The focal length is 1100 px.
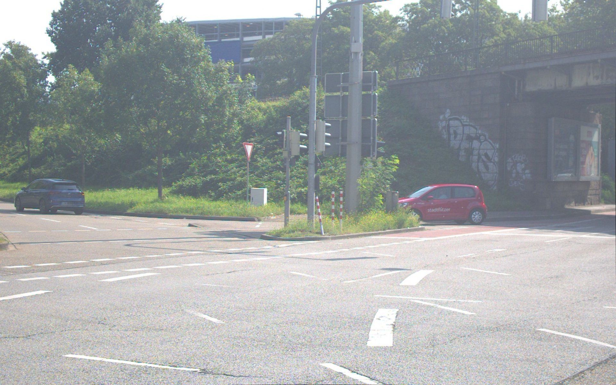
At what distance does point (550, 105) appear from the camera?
47.9 m

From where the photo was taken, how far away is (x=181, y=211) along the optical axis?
44.6 m

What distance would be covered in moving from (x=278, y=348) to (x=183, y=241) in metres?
17.3

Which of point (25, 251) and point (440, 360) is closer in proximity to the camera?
point (440, 360)

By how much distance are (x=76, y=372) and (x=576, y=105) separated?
49223 millimetres

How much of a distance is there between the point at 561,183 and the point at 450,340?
130 feet

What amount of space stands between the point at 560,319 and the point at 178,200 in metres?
38.4

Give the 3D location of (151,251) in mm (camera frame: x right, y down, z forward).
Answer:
(-3339, 1353, 23784)

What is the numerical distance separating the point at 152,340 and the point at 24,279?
23.3 ft

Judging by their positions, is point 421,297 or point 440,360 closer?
point 440,360

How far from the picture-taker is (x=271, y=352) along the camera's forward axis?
1040 cm

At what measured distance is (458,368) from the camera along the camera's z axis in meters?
9.55

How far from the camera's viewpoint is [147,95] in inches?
1925

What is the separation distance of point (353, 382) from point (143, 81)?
41.6 meters

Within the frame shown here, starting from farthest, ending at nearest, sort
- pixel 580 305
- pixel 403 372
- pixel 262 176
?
1. pixel 262 176
2. pixel 580 305
3. pixel 403 372

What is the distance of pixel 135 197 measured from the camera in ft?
180

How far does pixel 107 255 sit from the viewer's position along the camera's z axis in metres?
22.5

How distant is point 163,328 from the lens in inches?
472

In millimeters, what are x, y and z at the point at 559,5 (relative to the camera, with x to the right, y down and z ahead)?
(6026, -4325, 26185)

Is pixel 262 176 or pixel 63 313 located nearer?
pixel 63 313

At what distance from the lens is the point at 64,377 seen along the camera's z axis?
9.09 metres

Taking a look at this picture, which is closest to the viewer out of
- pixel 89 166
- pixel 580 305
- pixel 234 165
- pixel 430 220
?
pixel 580 305

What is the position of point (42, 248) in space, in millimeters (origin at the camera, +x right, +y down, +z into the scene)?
(-5894, 1327, 24581)
